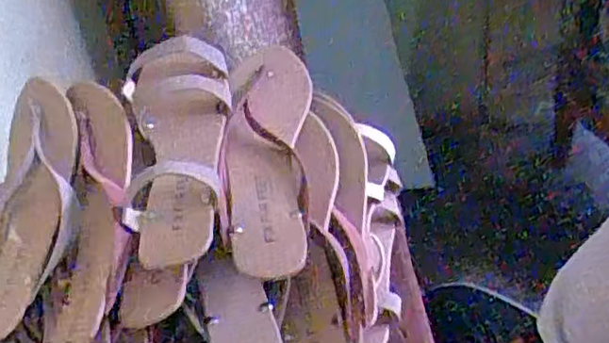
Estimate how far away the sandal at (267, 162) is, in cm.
52.7
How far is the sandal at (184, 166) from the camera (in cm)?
50.5
